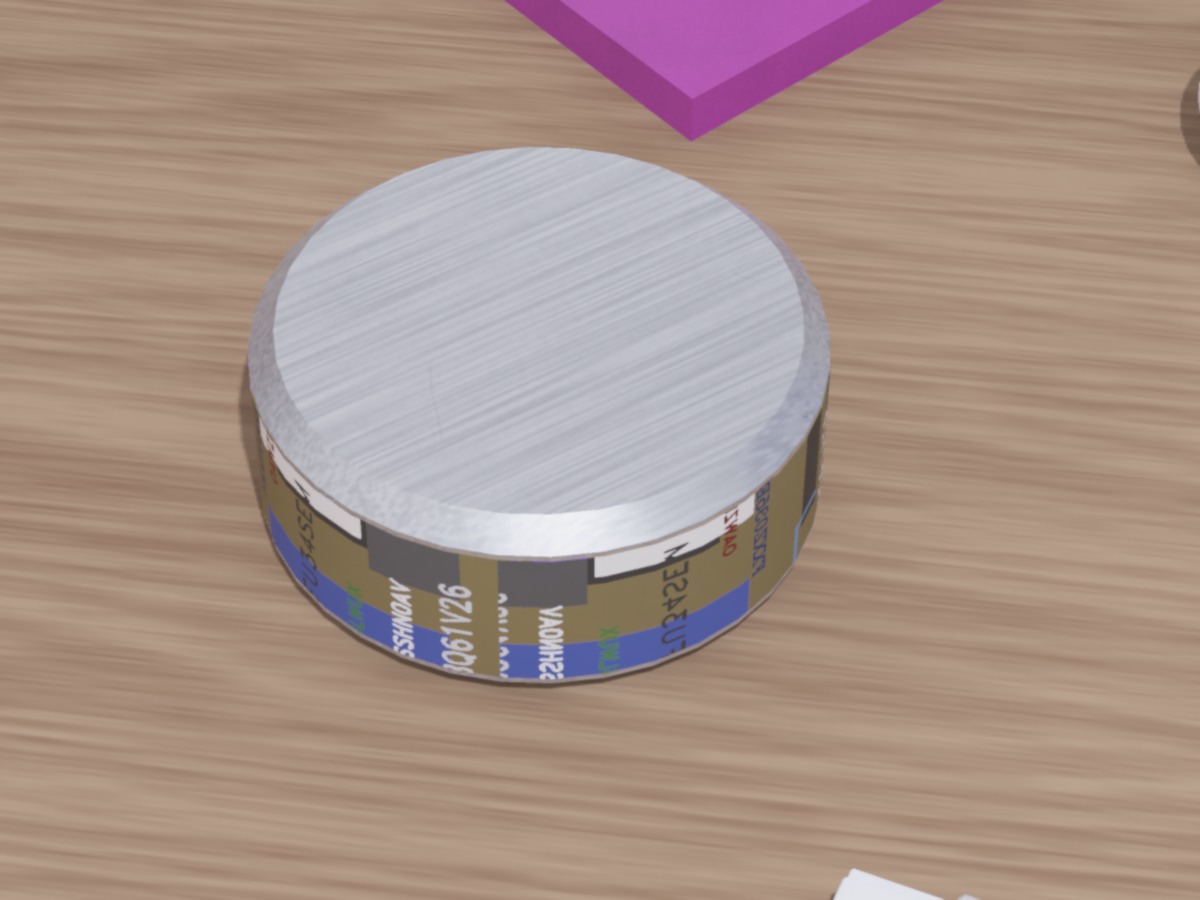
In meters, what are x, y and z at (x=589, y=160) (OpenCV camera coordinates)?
(-0.002, -0.044, 0.490)

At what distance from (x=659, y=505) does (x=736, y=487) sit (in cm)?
1.2

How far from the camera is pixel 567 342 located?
1.517ft

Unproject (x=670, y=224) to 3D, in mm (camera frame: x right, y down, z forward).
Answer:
(11, -34, 480)

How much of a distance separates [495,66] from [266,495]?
11.9 cm

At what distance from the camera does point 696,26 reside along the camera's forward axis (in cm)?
55.4

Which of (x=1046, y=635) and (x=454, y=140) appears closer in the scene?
(x=1046, y=635)

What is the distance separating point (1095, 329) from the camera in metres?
0.515

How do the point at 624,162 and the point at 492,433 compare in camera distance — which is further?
the point at 624,162

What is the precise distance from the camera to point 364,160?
54.3 centimetres

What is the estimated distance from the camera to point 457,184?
0.486m

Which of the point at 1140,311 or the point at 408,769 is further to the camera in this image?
the point at 1140,311

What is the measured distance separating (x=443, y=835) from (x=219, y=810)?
32 mm

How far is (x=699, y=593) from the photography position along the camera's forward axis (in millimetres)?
454

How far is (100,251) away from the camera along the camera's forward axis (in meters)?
0.527

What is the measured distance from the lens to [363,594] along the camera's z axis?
0.456m

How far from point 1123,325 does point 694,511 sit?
106 millimetres

